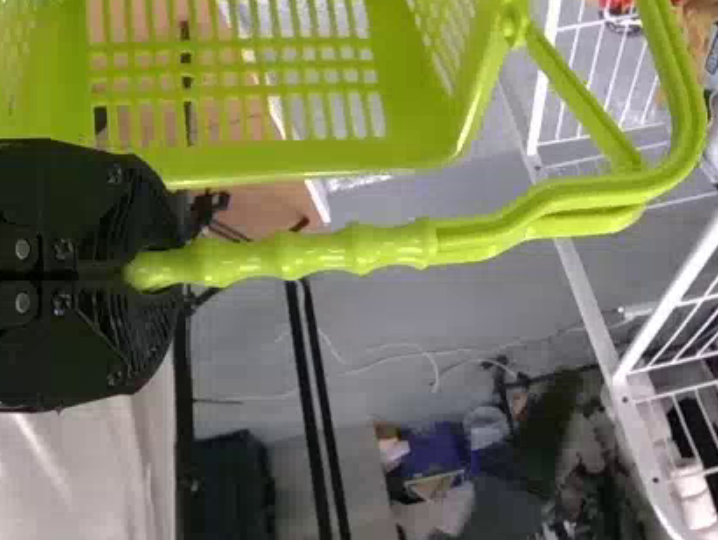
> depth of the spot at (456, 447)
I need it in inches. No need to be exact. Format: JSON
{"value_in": 156}
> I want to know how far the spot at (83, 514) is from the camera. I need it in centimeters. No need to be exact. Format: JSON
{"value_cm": 114}
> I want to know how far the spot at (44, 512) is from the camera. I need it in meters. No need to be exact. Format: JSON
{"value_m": 1.13}
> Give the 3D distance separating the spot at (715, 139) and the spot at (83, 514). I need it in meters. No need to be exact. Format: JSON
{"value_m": 1.07}
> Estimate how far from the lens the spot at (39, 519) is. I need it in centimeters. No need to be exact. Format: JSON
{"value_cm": 112}
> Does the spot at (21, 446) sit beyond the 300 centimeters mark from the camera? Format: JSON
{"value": false}
